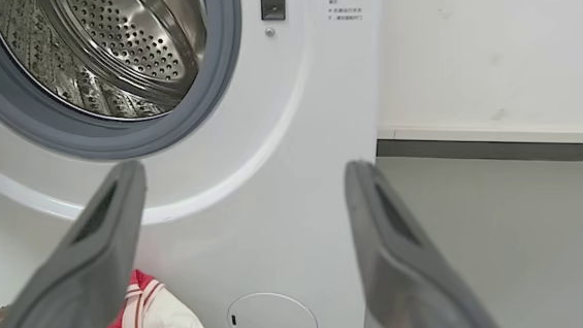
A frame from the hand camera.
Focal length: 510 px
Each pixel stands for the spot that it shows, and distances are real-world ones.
Query: I'd like to know the distance between pixel 464,316 and pixel 520,190.
Result: 105.6 cm
Query: Where along the depth axis is pixel 401,77, counting from the camera?
Result: 108.1 cm
Query: the depth at pixel 552,113?
Result: 108.4 cm
Query: Pixel 25,50 and pixel 552,113: distance?
Result: 100.3 cm
Query: depth of pixel 25,50
Result: 76.1 cm
Query: In three-dimensional space, how far apart are pixel 492,161 and pixel 422,249?
Result: 113.4 cm
Query: Which one's nearer, pixel 520,190 or pixel 422,249?
Result: pixel 422,249
Query: Which is nearer to us in this shot, pixel 464,316 or pixel 492,161?
Result: pixel 464,316
